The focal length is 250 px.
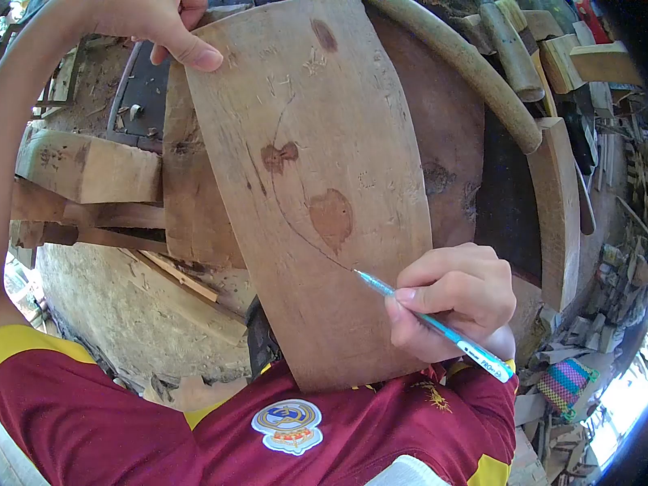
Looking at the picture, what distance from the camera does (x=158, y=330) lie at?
3.206 feet

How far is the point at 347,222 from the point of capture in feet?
0.554

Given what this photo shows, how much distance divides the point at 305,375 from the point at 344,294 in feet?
0.320

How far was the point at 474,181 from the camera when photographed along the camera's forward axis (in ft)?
0.572

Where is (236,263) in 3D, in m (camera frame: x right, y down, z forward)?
(-0.068, 0.016, 0.186)

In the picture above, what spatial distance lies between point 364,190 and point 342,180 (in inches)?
0.65

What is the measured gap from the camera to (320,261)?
0.177 metres

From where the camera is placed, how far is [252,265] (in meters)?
0.174

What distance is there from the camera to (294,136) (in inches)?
5.80

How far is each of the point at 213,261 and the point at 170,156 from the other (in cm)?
9.0

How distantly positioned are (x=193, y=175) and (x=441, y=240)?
19.9cm

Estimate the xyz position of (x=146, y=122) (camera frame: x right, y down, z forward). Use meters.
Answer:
(-0.154, -0.109, 0.161)

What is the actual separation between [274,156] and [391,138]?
78 mm

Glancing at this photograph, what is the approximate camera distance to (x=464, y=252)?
14.1 centimetres

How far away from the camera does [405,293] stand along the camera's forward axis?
0.495 feet

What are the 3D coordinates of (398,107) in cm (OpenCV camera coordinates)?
(5.2, -9.0, 14.4)

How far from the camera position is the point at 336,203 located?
0.164 m

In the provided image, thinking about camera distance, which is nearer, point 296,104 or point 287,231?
point 296,104

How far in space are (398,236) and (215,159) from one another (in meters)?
0.137
